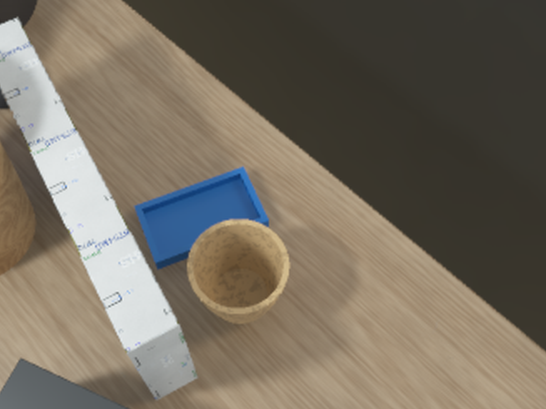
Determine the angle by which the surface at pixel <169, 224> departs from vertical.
90 deg
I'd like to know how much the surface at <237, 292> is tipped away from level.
0 deg
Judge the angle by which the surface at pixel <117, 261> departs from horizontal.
0 deg
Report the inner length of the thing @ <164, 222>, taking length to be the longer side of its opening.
3.1in
